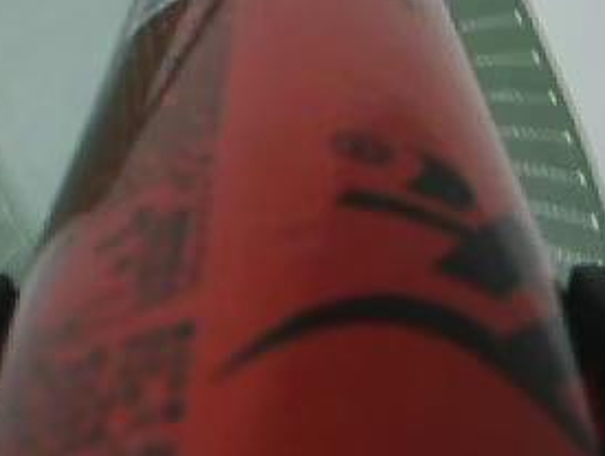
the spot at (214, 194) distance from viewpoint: 9.0 cm
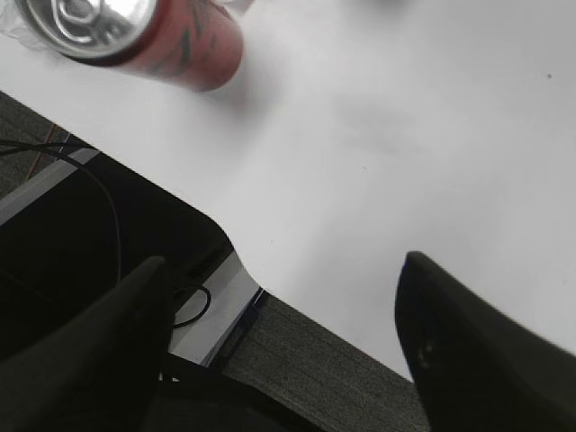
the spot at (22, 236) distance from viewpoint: 53.6 cm
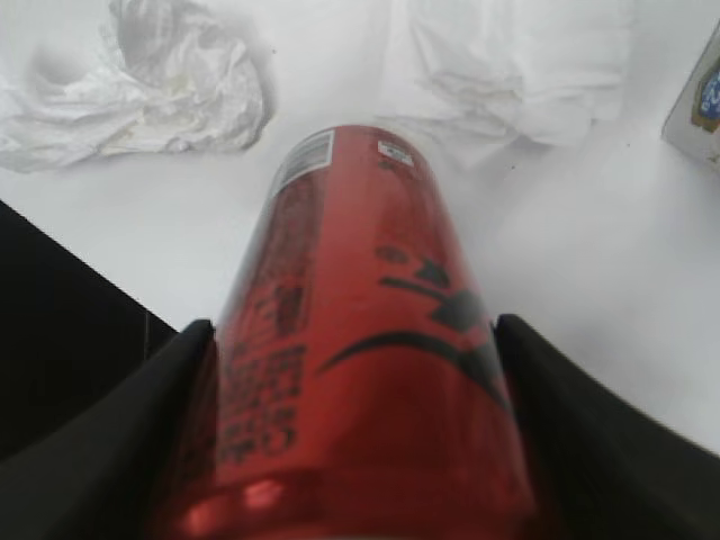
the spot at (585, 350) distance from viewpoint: 19.5 cm
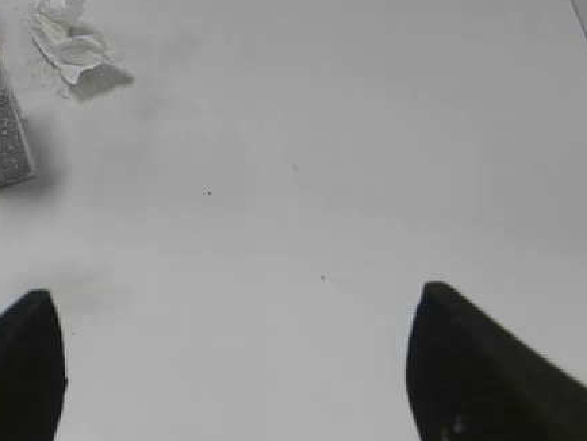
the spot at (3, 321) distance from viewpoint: 10.3 cm
